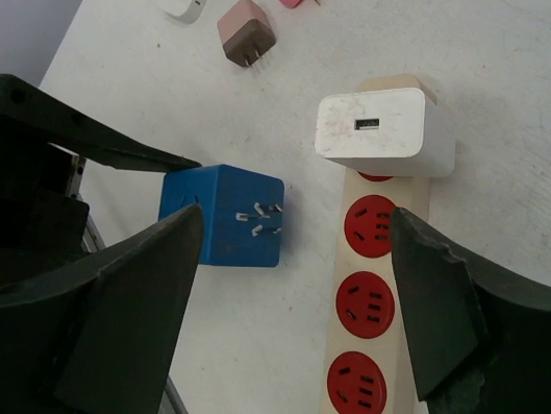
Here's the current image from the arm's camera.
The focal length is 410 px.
If the blue plug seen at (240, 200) were pushed straight away from the white charger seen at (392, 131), which way would it move from the camera's view, left or right? Left.
Pushing it toward the image centre, which direction does the white charger go: left or right? Left.
If paper is unrolled rightward across the image from beyond both, which of the beige power strip or the blue plug vanishes under it first? The blue plug.
If you slide a card upward over the picture from the bottom, which of the blue plug or the beige power strip disappears later? The blue plug.
